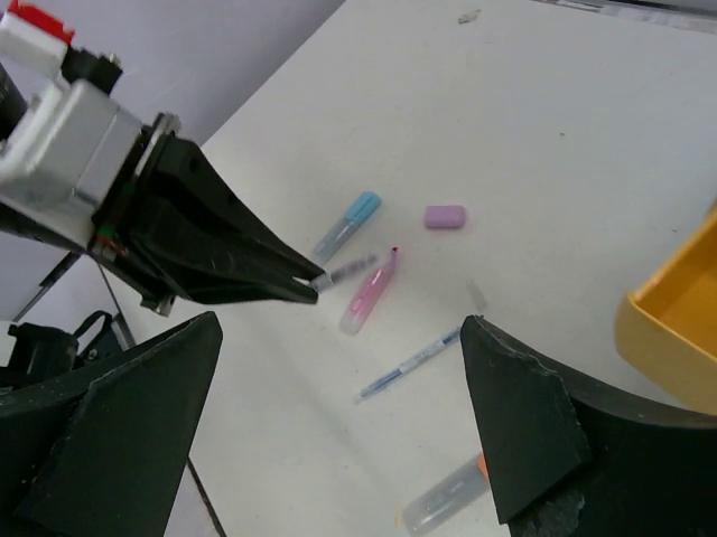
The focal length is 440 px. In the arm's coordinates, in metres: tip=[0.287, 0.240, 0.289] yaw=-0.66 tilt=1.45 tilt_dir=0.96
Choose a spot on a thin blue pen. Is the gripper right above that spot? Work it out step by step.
Thin blue pen: pixel (437, 347)
Going straight down, the gripper lands at: (484, 453)
Error right in the picture ≈ -0.029 m
Error up in the picture ≈ 0.095 m
Picture right, in the arm's axes = (cos(yaw), sin(yaw)) = (cos(-0.66), sin(-0.66)) = (0.790, -0.613)
Picture up, in the arm's axes = (-sin(yaw), cos(yaw)) = (0.613, 0.790)
Move = error right × picture right + error up × picture up = -0.029 × (0.790, -0.613) + 0.095 × (0.613, 0.790) = (0.035, 0.093) m
Goal = tip + move = (0.287, 0.240) + (0.035, 0.093) = (0.322, 0.333) m
Distance to move = √(0.035² + 0.093²) = 0.099 m
Lined up (within 0.02 m)? 0.099 ≥ 0.02, so no
